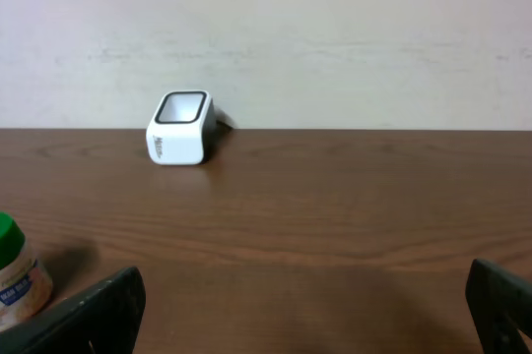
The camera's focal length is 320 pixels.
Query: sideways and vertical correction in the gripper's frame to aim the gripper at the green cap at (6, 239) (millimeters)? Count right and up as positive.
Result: -233, -79
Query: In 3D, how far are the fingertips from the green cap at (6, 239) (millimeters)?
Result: 280
